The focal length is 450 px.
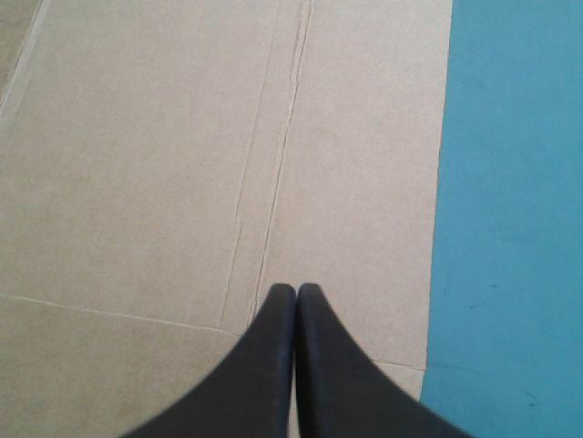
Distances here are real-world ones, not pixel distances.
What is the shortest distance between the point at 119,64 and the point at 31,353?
18.6 cm

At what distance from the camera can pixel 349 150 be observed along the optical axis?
0.938 feet

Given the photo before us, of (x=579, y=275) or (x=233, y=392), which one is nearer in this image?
(x=233, y=392)

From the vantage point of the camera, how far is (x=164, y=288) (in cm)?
26.0

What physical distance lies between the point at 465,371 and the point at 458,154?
0.421 feet

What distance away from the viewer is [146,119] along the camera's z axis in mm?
292

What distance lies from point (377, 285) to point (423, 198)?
2.40 inches

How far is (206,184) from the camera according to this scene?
0.279 metres

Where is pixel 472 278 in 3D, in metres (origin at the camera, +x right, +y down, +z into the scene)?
(0.105, 0.047, 0.262)

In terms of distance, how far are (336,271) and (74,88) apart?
0.208 m

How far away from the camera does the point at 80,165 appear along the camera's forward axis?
28.3cm

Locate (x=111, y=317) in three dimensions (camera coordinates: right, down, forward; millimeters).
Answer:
(-101, 67, 256)

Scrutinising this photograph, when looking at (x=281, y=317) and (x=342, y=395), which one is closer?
(x=342, y=395)

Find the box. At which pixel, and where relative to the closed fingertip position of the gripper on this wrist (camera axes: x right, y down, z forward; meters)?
(183, 138), offset (-0.070, -0.070, 0.166)

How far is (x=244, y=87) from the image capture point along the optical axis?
0.982 ft

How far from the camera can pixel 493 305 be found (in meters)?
0.258

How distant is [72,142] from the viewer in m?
0.288

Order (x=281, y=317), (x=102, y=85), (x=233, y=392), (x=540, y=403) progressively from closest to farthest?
(x=233, y=392), (x=281, y=317), (x=540, y=403), (x=102, y=85)
